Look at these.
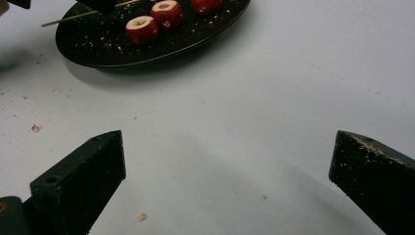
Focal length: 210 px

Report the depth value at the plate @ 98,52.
0.194 metres

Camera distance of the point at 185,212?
0.116 metres

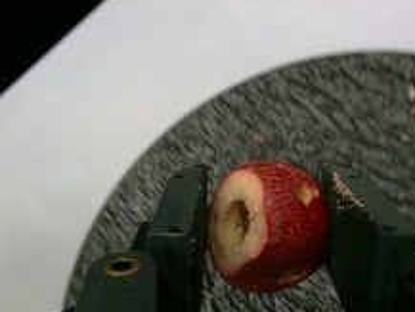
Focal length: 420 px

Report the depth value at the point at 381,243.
0.069 metres

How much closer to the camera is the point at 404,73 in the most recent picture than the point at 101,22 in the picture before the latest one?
0.057 metres

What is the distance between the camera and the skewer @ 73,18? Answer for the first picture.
0.237 metres

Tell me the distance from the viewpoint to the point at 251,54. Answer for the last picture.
0.287 metres

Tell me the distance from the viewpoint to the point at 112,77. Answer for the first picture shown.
0.197 metres

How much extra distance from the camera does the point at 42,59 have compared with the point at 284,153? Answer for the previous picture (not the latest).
0.109 metres

